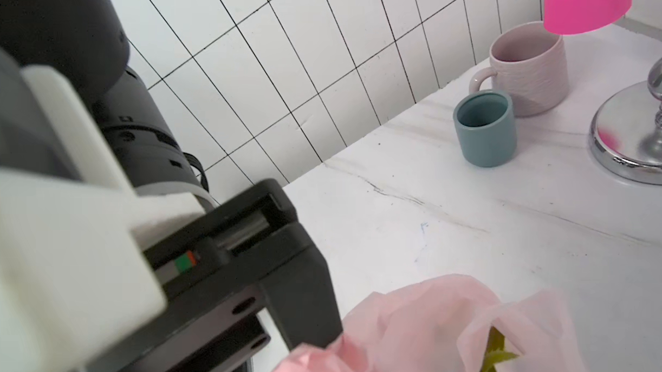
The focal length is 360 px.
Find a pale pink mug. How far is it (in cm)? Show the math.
Location: (526, 52)
Opposite edges: (490, 48), (567, 93)
Size in pixels = √((567 - 490)² + (93 - 48)²) = 89 px
True size ≈ 12.4 cm
Depth = focal length · true size / size in pixels = 360 · 12.4 / 89 = 50.2 cm
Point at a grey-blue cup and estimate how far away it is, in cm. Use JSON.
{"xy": [483, 116], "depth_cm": 51.0}
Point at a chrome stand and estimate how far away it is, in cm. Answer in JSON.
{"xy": [660, 140], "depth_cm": 40.8}
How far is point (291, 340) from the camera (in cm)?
10.7
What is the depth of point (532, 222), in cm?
44.1
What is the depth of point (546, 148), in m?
0.49
